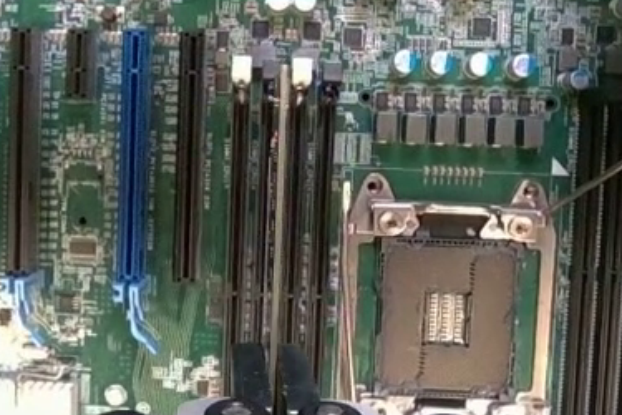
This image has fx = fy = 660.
The real width of the square metal CPU socket is roughly 4.8 cm.
The estimated distance from the green motherboard at pixel <234, 12> to the square metal CPU socket at pixel <447, 316> is 13.5 cm.
